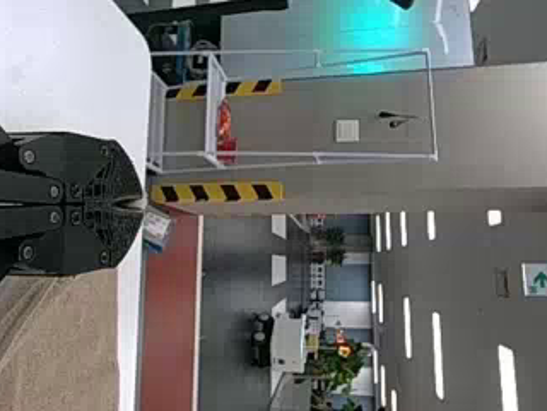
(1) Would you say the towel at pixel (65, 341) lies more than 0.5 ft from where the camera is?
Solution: Yes
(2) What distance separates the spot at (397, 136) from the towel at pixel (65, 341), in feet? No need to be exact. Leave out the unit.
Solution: 6
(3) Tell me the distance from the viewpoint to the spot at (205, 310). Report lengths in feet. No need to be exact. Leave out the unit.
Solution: 11
